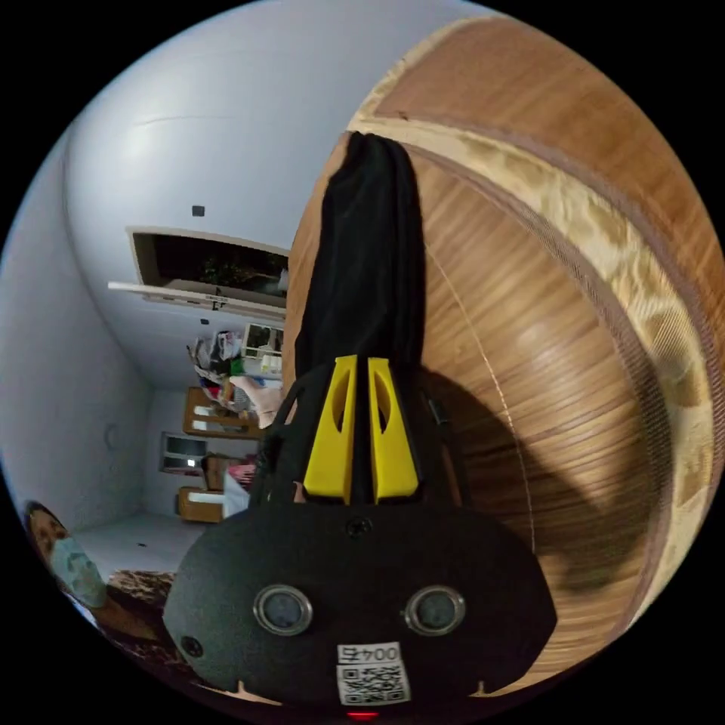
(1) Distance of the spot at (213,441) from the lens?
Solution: 3.86 m
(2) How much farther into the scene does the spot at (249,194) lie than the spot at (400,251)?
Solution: 0.93 m
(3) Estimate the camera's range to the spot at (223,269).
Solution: 2.43 m
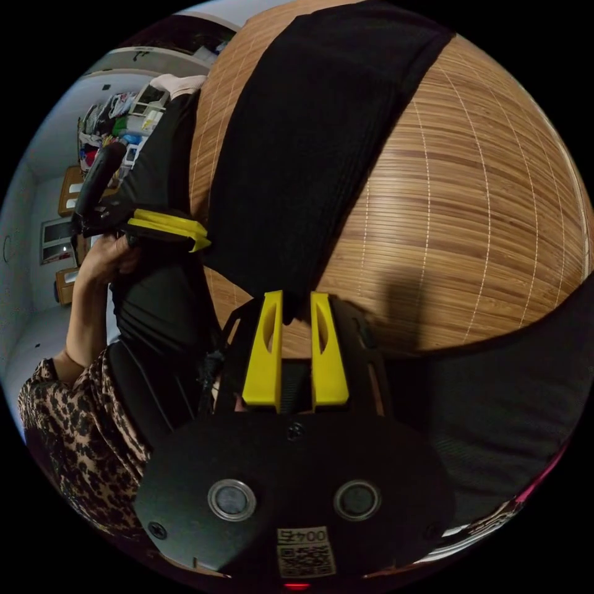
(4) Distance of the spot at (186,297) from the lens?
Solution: 0.29 m
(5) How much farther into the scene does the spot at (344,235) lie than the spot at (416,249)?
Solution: 0.03 m
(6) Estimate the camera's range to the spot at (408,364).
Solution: 0.16 m
